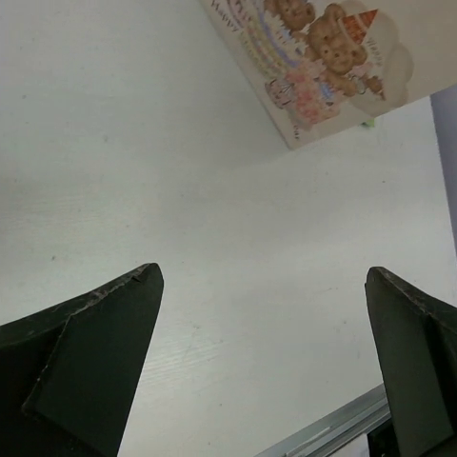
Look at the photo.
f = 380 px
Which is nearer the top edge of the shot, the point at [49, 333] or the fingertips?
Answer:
The fingertips are closer to the top edge than the point at [49, 333].
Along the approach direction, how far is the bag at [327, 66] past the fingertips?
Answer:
Approximately 0.280 metres.
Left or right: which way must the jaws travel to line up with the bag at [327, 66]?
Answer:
Right for the bag at [327, 66].
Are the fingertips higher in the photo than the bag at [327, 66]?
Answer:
No.
